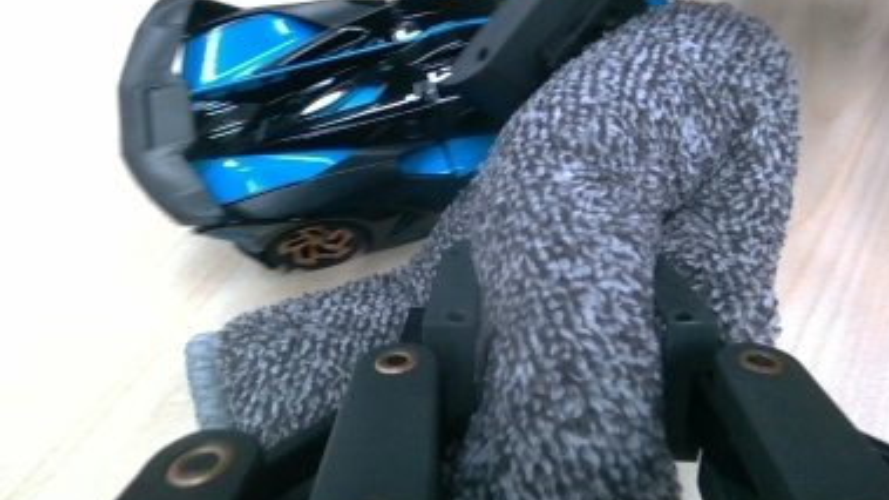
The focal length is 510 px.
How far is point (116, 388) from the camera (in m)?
0.12
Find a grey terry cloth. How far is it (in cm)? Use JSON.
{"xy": [641, 165], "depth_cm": 7.8}
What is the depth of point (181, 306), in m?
0.12
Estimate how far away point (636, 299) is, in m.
0.07
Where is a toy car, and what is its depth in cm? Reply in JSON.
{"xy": [301, 149], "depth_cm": 11.2}
